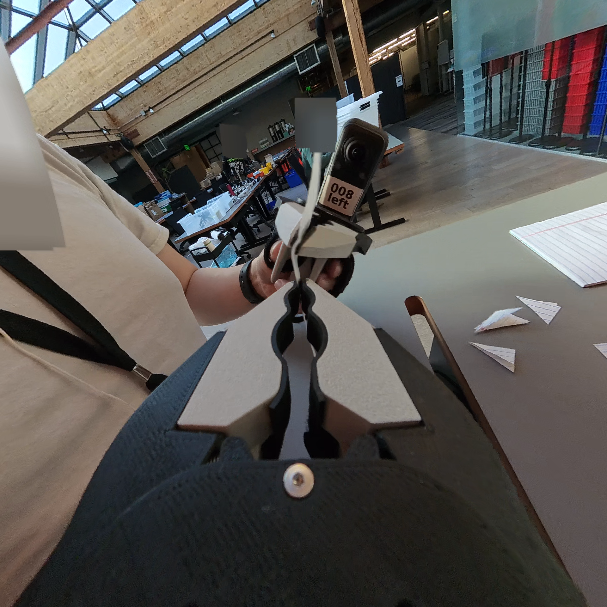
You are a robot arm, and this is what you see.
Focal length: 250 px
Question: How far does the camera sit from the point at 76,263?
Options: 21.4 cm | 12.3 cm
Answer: 21.4 cm

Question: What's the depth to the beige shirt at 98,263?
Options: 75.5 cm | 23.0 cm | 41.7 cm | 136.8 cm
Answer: 23.0 cm

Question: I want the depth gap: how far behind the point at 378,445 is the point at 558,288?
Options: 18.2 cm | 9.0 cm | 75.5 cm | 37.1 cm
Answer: 18.2 cm

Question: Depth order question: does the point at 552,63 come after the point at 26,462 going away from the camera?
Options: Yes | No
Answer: Yes

